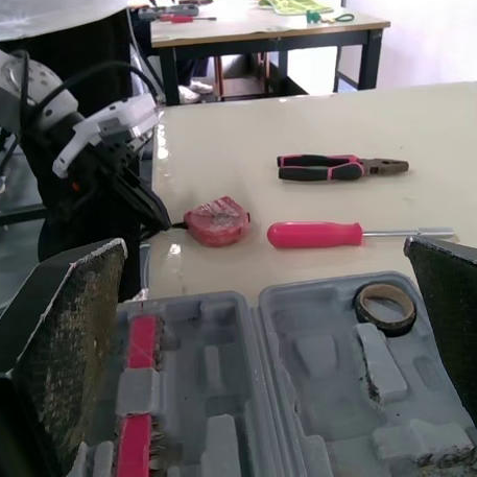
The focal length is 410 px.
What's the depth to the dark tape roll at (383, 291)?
The dark tape roll at (383, 291) sits about 30.3 cm away.

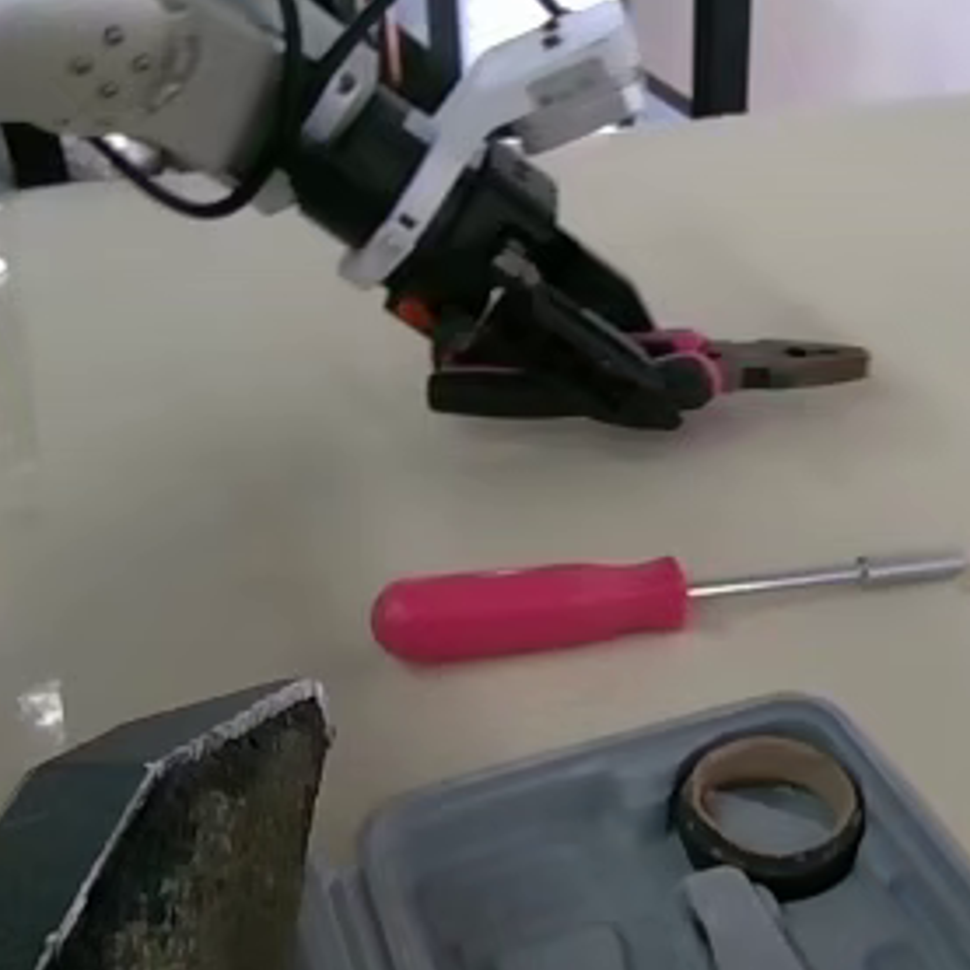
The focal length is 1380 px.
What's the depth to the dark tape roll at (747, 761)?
The dark tape roll at (747, 761) sits about 32.4 cm away.

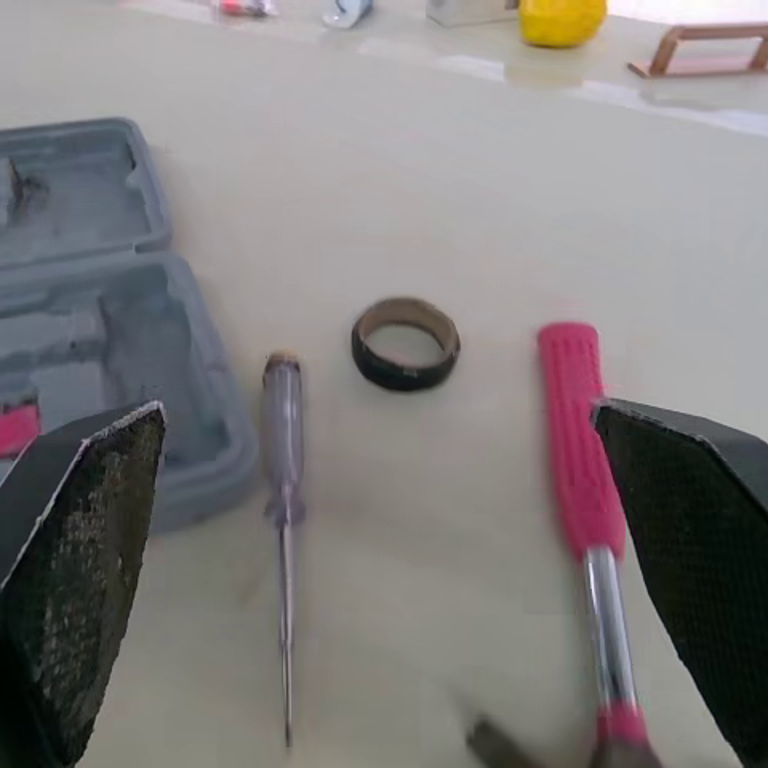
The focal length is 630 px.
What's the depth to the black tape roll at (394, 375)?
The black tape roll at (394, 375) sits about 22.6 cm away.

